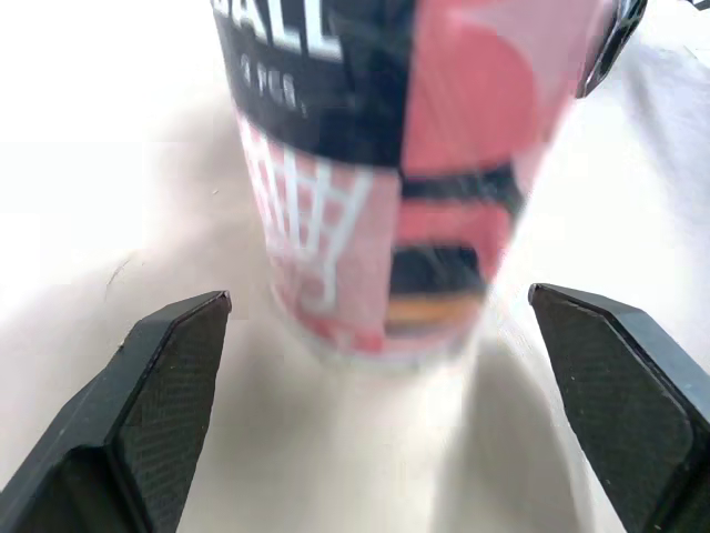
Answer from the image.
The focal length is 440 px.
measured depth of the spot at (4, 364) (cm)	10
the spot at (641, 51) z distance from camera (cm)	21
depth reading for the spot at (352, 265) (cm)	8
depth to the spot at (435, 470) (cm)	9
